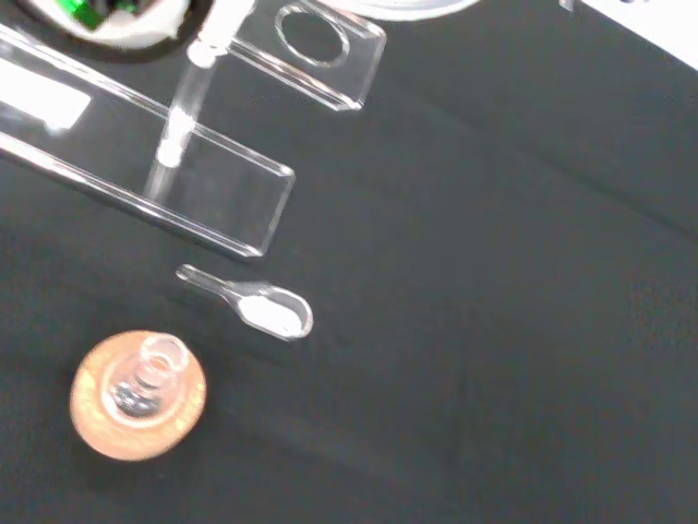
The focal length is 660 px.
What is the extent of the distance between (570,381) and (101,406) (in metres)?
0.41

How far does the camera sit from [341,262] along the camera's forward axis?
56.2 cm

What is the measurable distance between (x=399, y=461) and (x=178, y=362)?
0.673 ft

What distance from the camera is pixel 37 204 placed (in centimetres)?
47.2

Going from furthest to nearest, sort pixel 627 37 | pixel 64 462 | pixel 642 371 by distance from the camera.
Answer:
pixel 627 37 → pixel 642 371 → pixel 64 462

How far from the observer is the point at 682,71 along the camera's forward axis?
3.122ft

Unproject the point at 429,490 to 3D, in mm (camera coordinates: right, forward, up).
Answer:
(58, 506, -172)

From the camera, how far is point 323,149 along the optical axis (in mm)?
606

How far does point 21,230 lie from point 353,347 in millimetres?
255

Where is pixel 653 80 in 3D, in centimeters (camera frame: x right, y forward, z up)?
(40.7, 90.9, 24.7)

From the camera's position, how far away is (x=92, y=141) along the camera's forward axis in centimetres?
50.6

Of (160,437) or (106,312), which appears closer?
(160,437)

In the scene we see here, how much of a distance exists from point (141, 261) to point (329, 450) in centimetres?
19.4

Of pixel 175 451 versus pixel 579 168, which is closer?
pixel 175 451

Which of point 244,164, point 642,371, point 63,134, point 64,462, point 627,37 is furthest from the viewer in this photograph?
point 627,37

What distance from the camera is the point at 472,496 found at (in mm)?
520

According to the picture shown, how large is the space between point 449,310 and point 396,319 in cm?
5.7

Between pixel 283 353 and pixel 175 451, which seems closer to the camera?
pixel 175 451

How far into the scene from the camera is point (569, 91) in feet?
2.67

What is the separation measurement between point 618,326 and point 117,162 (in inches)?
19.46

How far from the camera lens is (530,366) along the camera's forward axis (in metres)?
0.60

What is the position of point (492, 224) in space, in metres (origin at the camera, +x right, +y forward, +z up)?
(0.139, 0.659, 0.038)

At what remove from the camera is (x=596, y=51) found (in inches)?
34.55
